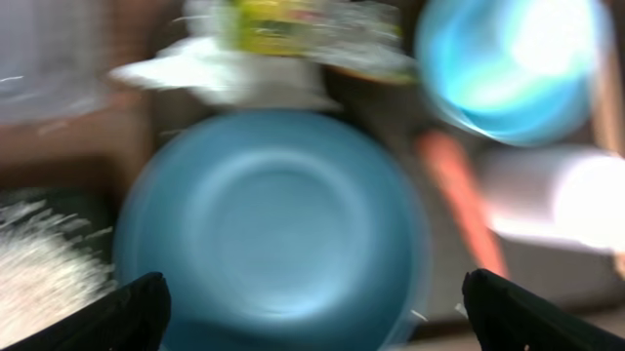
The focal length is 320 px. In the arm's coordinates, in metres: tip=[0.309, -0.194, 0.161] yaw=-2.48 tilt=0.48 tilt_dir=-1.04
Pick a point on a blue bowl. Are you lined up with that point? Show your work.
Blue bowl: pixel (271, 215)
Where the gripper would land: (299, 222)
Offset right in the image ≈ -0.023 m
Offset up in the image ≈ 0.005 m
Image right, in the arm's axes = (cos(yaw), sin(yaw)) = (cos(-2.48), sin(-2.48)) = (-0.789, -0.614)
Image up, in the arm's axes = (-sin(yaw), cos(yaw)) = (0.614, -0.789)
Move = offset right × image right + offset up × image up = -0.023 × (-0.789, -0.614) + 0.005 × (0.614, -0.789) = (0.021, 0.010) m
New position = tip + move = (0.309, -0.194) + (0.021, 0.010) = (0.330, -0.184) m
Length of the move = √(0.021² + 0.010²) = 0.023 m
Lined up (within 0.02 m)? 0.023 ≥ 0.02, so no
